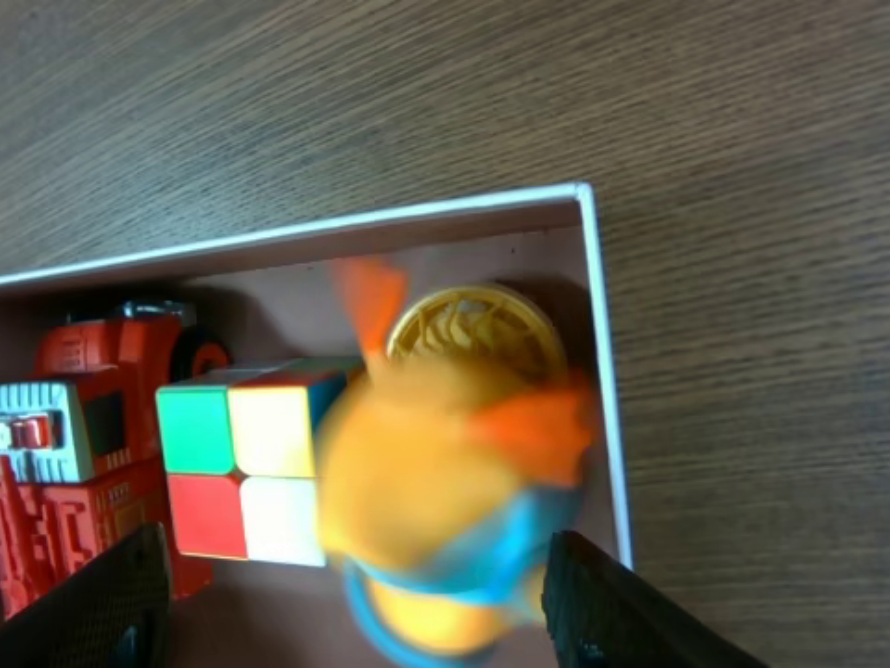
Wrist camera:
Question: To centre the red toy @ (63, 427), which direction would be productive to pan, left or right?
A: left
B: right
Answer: A

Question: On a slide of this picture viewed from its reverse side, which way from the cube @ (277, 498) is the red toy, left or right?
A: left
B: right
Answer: B

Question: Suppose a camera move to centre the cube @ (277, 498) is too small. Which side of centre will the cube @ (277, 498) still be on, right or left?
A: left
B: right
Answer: A

